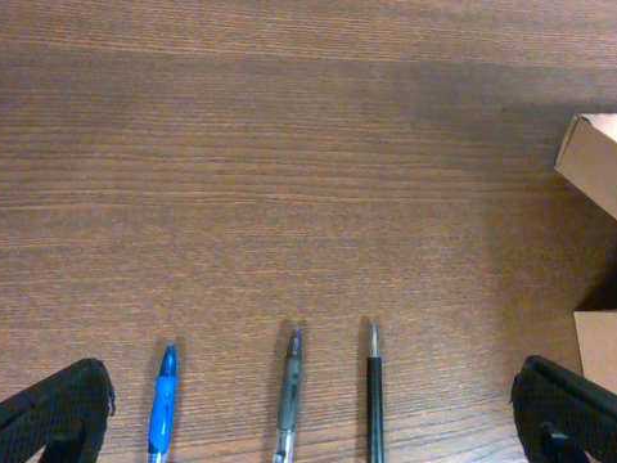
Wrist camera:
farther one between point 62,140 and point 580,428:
point 62,140
